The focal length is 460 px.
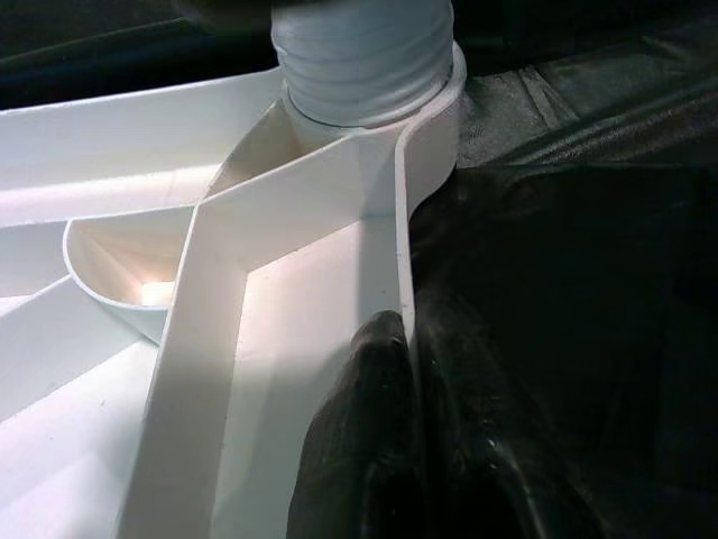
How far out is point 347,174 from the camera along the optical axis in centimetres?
11.4

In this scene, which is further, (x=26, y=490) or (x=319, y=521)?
(x=26, y=490)

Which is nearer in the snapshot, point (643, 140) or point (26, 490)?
point (26, 490)

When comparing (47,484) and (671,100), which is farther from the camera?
(671,100)

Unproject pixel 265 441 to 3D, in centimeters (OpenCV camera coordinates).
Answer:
(-2.1, 3.6, 9.7)

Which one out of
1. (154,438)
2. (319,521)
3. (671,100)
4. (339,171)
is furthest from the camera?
(671,100)

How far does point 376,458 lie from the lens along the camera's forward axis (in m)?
0.044

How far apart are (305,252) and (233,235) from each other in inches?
0.78

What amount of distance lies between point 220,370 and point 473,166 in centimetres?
8.8

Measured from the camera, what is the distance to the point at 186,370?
9.5 centimetres

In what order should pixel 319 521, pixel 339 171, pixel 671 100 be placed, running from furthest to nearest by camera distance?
pixel 671 100, pixel 339 171, pixel 319 521

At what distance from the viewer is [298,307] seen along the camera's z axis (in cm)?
11.8

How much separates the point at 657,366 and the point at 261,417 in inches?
3.24

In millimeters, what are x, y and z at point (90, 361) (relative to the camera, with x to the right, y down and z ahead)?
(-71, 24, 119)

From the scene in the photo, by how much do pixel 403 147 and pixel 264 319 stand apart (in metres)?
0.056

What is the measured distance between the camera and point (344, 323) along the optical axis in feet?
0.364

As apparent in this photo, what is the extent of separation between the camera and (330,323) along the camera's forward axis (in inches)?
4.43

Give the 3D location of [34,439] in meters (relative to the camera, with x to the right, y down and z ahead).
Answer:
(-0.080, 0.042, 0.112)

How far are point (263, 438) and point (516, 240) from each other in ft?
0.248

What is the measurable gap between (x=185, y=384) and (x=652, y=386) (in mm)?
92

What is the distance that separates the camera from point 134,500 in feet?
0.225

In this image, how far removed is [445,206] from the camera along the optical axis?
0.406 feet

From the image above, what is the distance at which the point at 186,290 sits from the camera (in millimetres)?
103
